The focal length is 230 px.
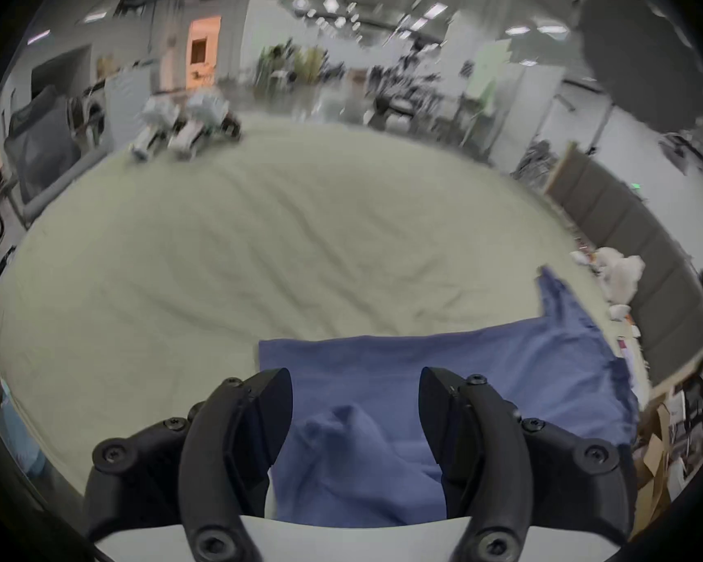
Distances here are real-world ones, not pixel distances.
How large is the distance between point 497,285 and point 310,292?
0.999ft

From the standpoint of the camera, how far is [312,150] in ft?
1.74

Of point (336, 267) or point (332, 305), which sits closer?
point (332, 305)

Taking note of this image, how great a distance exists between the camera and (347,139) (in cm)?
64.3

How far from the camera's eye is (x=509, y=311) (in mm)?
309

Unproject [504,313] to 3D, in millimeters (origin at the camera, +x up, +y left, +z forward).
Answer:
(-53, -235, 305)

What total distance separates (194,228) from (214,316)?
160mm

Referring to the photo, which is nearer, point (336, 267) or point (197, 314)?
point (197, 314)

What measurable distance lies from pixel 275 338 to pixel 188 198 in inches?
12.34

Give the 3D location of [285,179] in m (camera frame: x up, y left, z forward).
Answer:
(0.197, 0.131, 0.412)

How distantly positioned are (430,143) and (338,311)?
327.0cm

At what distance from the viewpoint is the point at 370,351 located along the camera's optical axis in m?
0.23

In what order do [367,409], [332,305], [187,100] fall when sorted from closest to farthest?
1. [367,409]
2. [332,305]
3. [187,100]

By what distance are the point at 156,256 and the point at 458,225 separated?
1.737 feet

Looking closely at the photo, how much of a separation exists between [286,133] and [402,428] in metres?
0.76

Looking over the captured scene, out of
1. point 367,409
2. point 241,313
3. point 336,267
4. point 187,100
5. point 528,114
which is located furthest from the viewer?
point 528,114

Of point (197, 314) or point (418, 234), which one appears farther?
point (418, 234)

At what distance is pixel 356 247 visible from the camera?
0.33 m

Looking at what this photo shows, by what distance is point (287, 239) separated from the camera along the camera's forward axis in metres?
0.31

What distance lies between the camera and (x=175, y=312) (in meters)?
0.21

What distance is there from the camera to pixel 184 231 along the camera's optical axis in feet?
0.92

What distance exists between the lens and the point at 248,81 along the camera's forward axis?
158.33 inches

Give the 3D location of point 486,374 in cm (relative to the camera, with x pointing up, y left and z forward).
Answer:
(-11.4, -16.0, 23.3)
